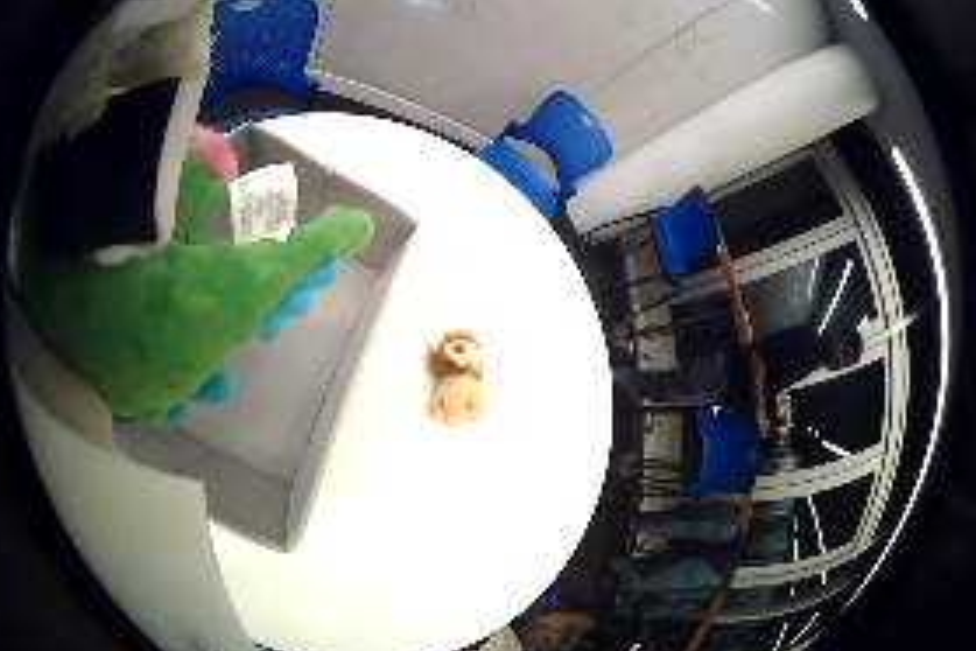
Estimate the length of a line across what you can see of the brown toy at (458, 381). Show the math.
Actual span ≈ 13.8 cm
Opposite edges: (458, 330), (458, 425)
Span in pixels = 425 − 330 = 95 px
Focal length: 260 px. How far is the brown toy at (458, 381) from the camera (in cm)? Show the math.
Distance from the camera = focal length × actual span / span in pixels = 260 × 13.8 / 95 = 37.8 cm
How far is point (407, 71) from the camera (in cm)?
126.5
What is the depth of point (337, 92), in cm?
132.0
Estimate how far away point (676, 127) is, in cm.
132.3
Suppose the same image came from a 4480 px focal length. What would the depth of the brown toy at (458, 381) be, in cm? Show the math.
Distance from the camera = focal length × actual span / span in pixels = 4480 × 13.8 / 95 = 650.8 cm
